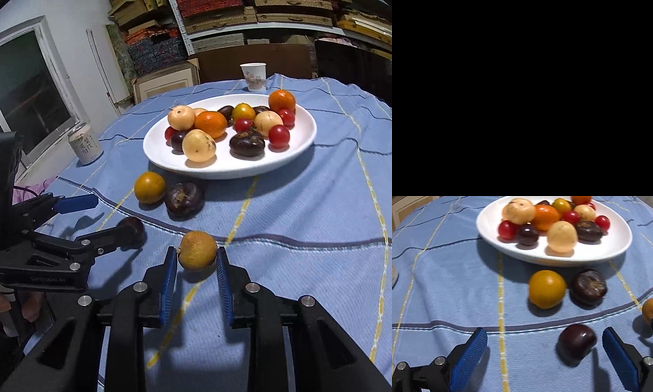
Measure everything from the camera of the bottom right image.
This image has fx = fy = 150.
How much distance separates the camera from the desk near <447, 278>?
Somewhere near 17.7 centimetres.
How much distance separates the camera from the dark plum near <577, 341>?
Somewhere near 11.3 centimetres.
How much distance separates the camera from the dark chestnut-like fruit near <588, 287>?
Somewhere near 15.3 centimetres.
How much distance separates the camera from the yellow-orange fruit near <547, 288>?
Somewhere near 13.8 centimetres.
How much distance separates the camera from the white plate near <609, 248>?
Somewhere near 21.3 centimetres.
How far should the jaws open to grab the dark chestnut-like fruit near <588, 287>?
That'd be about 3.7 centimetres.
